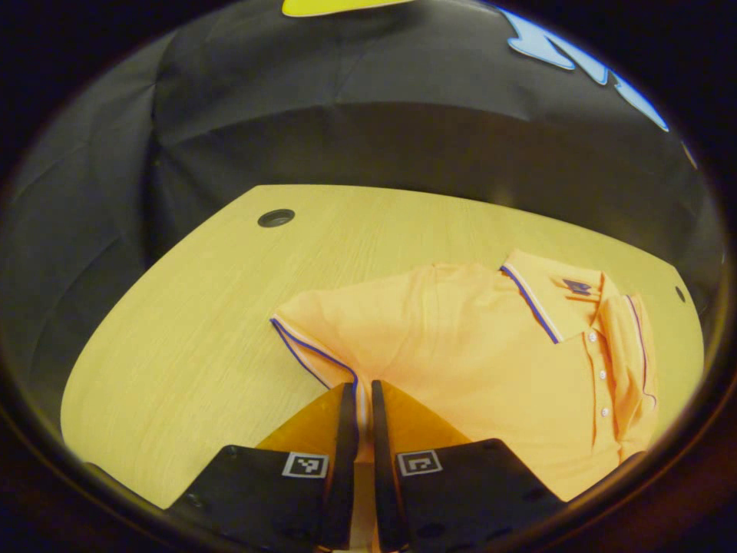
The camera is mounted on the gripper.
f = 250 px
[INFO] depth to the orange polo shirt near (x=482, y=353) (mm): 168
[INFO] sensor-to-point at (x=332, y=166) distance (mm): 412
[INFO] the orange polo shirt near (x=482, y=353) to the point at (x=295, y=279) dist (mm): 185
